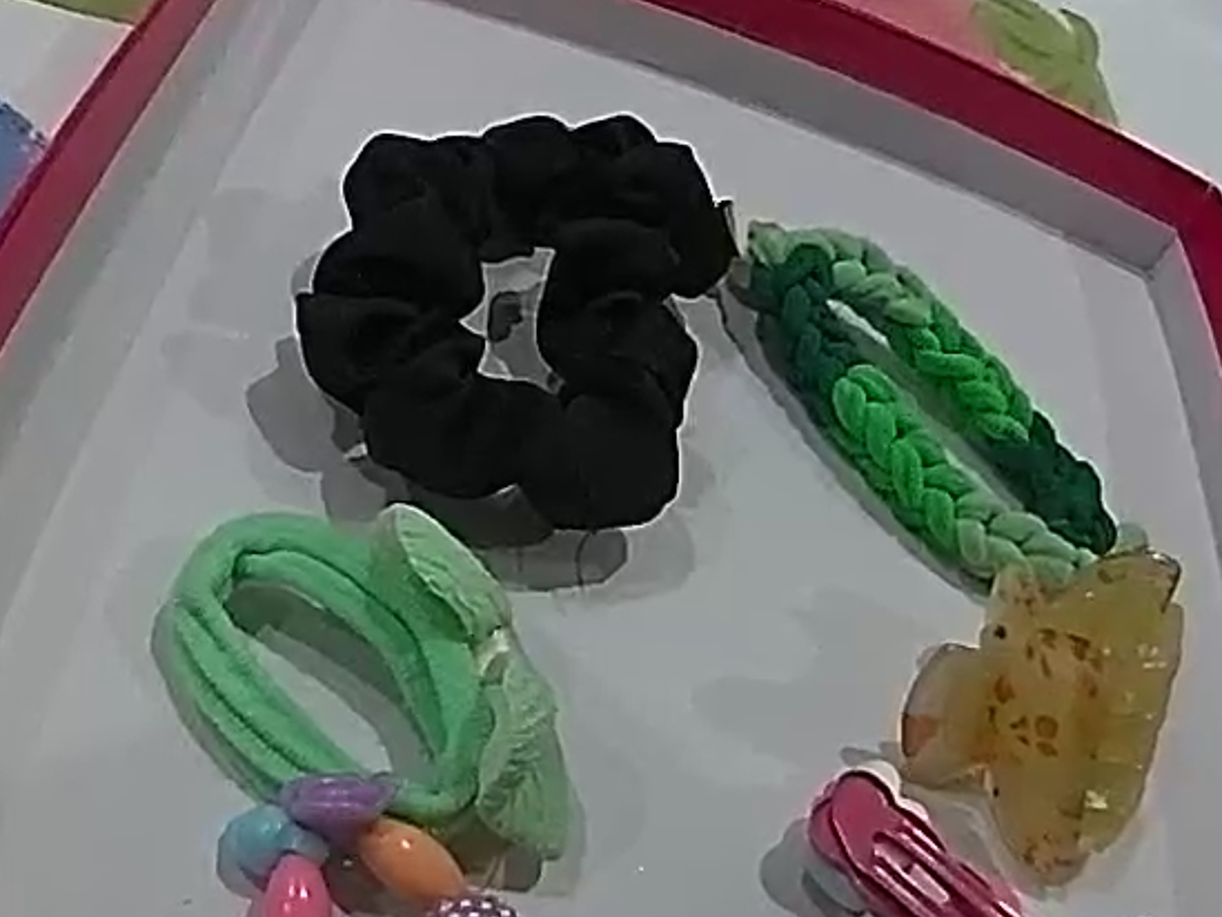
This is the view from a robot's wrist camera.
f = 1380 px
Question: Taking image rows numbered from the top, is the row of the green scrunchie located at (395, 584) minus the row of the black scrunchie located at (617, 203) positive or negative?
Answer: positive

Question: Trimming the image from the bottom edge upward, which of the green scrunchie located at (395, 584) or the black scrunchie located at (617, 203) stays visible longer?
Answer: the black scrunchie

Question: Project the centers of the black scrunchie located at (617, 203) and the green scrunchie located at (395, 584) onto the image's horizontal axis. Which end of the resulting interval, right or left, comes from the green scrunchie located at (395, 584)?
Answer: left

